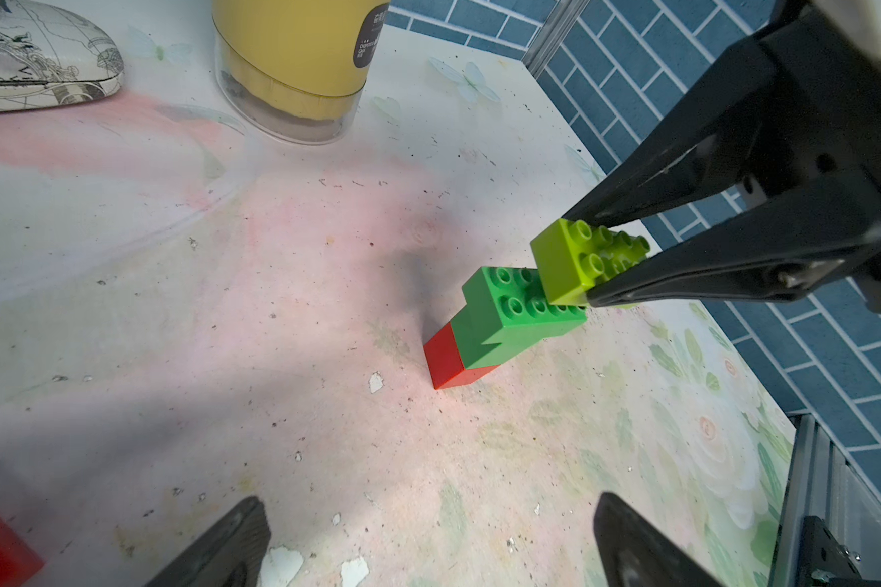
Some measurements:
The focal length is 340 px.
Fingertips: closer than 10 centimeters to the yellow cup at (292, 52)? No.
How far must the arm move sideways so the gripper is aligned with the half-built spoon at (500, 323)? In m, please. 0.032 meters right.
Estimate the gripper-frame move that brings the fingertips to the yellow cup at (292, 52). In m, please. 0.087 meters left / 0.126 meters up / 0.198 meters forward.
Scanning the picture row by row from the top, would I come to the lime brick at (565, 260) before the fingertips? Yes.
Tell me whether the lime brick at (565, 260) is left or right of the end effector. Right.
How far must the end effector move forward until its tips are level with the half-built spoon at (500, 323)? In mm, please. Approximately 71 millimeters.
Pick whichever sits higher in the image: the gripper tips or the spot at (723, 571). The gripper tips.
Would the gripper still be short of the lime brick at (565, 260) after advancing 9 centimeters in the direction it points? No.
